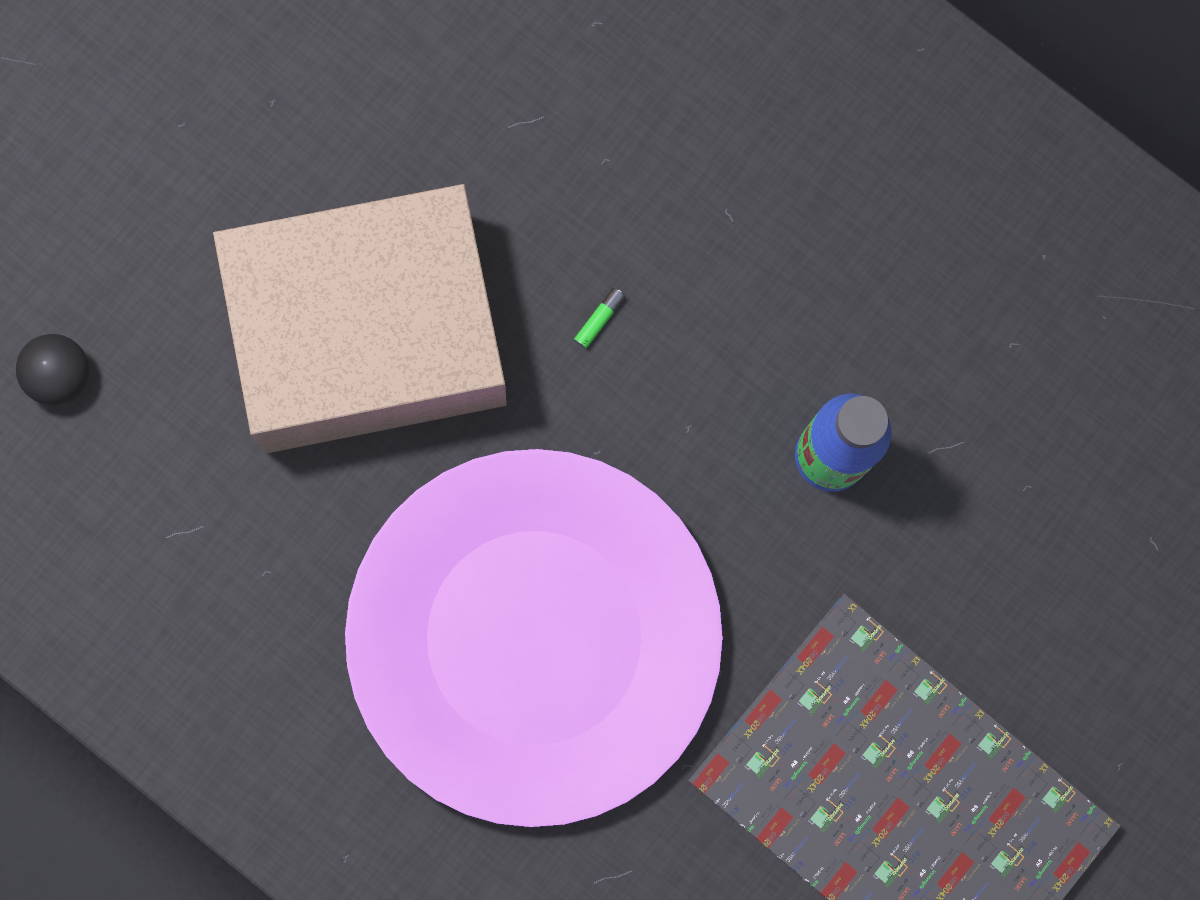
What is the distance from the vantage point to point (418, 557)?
4.579 ft

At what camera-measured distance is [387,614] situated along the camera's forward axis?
138.8 cm

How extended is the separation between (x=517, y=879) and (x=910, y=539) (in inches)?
13.35

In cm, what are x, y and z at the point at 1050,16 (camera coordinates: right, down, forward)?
(30.5, -29.4, 145.6)

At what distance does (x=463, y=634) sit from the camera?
139.6 cm

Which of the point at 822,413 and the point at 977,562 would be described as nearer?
the point at 822,413

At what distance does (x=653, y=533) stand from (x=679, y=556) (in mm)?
23

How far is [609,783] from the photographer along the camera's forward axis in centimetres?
137.1

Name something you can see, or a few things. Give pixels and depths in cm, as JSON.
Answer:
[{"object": "book", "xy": [896, 780], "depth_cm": 138.2}, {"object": "bottle", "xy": [843, 442], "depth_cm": 130.4}]

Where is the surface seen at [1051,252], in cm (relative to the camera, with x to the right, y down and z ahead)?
(30.5, -13.3, 145.2)

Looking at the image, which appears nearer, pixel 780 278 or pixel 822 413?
pixel 822 413

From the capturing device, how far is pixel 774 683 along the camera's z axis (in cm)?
138.9

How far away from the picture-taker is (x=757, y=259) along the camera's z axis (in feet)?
4.741

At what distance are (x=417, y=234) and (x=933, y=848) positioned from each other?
512 mm

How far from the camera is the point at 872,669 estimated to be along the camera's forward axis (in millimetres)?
1393

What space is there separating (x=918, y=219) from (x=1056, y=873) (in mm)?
441

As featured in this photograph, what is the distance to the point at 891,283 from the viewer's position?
1.445 meters
